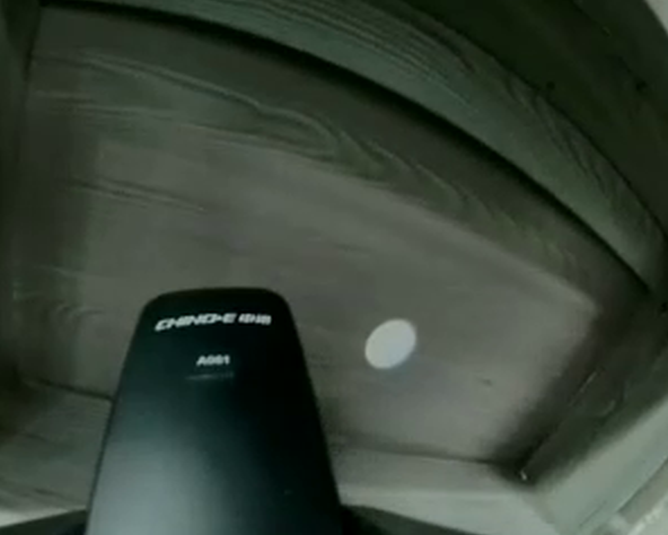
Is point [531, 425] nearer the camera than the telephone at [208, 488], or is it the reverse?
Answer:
the telephone at [208, 488]
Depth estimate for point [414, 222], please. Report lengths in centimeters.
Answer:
26.0 cm
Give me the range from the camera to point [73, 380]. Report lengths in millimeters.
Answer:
207 mm
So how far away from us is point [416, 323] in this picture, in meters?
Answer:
0.294 m
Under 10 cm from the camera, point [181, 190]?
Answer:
no
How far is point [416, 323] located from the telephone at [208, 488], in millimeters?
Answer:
245 mm
